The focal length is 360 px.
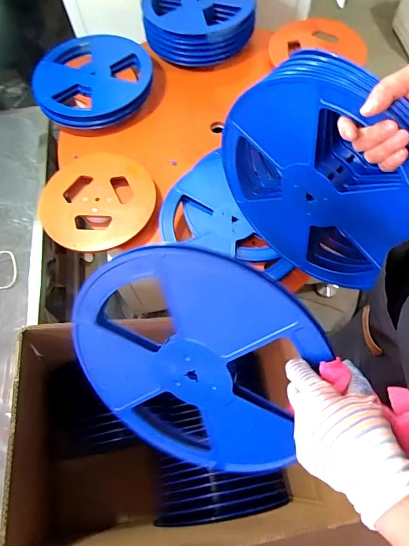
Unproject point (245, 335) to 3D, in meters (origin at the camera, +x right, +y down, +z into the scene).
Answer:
(0.044, 0.066, 0.389)

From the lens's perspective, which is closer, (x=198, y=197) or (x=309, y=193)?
(x=309, y=193)

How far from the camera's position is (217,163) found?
845 millimetres

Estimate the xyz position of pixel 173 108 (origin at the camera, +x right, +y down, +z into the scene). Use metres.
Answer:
(-0.088, -0.460, 1.022)

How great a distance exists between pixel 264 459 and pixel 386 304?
9.97 inches

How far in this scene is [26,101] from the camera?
1.67m

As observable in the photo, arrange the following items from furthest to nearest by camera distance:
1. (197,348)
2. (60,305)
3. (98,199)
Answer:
(60,305) > (98,199) > (197,348)

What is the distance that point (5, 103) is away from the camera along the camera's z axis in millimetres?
1703

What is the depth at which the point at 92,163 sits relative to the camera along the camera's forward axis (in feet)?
2.91

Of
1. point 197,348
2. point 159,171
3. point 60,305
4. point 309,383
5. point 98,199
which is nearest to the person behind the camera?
point 309,383

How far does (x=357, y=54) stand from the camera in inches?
41.72

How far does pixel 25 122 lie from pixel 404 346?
45.53 inches

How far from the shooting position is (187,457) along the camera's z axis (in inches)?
20.03

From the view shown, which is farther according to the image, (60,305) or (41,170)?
(60,305)

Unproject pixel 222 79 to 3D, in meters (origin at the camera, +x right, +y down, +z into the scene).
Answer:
(0.054, -0.578, 1.091)

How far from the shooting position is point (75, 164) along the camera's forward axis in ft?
2.91

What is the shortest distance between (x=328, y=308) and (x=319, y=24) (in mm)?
855

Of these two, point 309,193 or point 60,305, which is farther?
point 60,305

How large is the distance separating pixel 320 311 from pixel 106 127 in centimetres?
86.5

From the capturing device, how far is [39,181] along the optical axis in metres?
1.01

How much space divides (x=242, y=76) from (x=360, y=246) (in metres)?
0.82

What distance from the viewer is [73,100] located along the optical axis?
98.8 cm

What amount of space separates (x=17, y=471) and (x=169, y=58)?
3.530 feet
